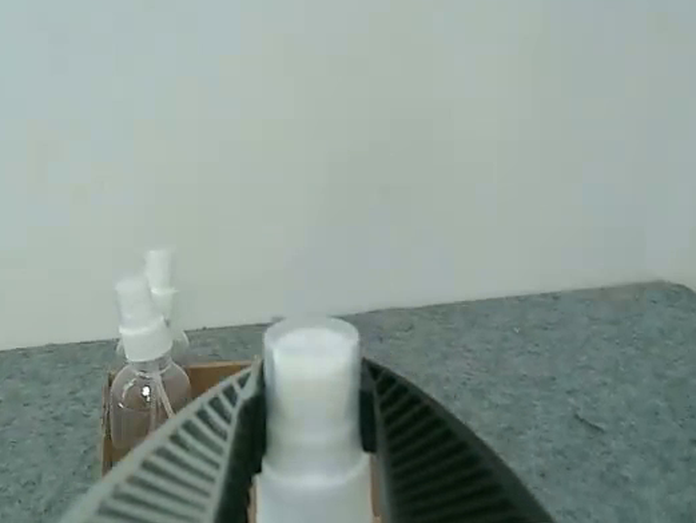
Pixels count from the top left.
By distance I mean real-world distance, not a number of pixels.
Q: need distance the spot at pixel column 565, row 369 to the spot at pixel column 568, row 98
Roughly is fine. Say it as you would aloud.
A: two hundred eighty-one millimetres
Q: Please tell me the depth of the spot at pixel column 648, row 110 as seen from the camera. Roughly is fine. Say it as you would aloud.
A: six hundred sixty-six millimetres
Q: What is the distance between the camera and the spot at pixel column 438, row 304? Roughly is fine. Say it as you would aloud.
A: seven hundred eight millimetres
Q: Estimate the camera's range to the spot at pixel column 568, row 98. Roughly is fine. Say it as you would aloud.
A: six hundred thirty-seven millimetres
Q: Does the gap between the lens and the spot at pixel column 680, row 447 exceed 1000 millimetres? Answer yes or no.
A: no
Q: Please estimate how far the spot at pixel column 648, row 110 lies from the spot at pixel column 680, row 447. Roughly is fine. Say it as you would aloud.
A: three hundred sixty-one millimetres
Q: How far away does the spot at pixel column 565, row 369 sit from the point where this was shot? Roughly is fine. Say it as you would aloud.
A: five hundred ninety-six millimetres
